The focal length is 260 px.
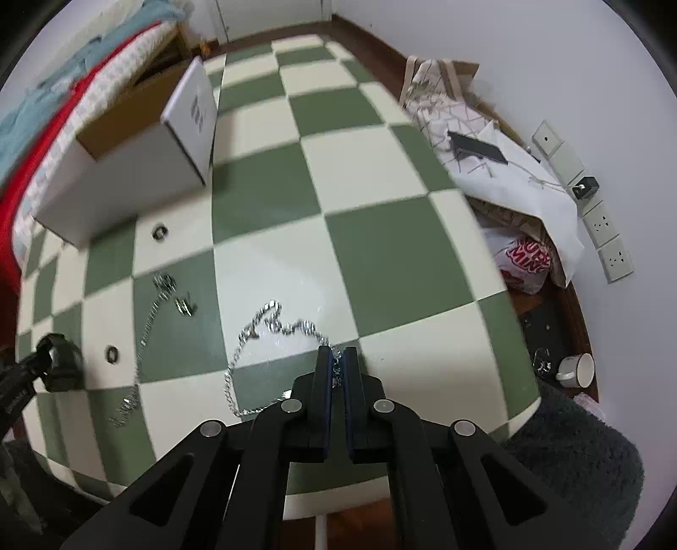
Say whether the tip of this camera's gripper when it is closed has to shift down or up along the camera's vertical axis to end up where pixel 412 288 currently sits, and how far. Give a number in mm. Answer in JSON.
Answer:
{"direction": "up", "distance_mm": 36}

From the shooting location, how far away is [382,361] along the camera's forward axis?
0.443ft

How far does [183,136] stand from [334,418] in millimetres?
201

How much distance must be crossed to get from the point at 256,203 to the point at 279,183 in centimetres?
2.2

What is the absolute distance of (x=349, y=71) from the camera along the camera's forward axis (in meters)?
0.224

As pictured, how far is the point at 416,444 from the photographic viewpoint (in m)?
0.055

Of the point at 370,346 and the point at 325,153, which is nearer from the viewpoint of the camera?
the point at 370,346

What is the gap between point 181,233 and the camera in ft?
0.533

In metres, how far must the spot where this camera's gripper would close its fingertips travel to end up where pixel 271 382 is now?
0.040

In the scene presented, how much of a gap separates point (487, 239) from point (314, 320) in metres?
0.540

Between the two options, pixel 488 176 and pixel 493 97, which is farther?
pixel 493 97

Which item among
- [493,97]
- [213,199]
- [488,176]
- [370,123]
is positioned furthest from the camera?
[493,97]

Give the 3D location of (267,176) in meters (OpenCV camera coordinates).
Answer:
(-0.051, -0.081, 0.174)

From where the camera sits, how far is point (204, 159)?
0.171m

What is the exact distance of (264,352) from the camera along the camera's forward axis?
138 millimetres

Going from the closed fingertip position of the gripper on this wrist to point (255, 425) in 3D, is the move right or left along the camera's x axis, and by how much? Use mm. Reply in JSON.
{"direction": "left", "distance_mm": 23}

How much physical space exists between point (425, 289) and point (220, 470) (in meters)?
0.134

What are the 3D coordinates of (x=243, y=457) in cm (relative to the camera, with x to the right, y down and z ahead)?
(-2.2, 4.1, 5.0)

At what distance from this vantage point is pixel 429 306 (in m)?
0.143

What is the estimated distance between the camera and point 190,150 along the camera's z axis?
0.475 ft

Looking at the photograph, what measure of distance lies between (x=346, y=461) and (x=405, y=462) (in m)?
0.087

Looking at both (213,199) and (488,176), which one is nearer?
(213,199)

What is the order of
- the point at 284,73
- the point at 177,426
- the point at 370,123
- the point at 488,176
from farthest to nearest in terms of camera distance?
the point at 488,176, the point at 284,73, the point at 370,123, the point at 177,426

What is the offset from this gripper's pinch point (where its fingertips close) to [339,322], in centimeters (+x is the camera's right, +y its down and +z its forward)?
(0.0, -1.8, 1.3)

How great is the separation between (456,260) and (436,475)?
0.134 meters

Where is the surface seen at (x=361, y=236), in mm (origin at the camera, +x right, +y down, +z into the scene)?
(15, -31, 157)

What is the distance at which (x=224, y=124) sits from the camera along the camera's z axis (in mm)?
199
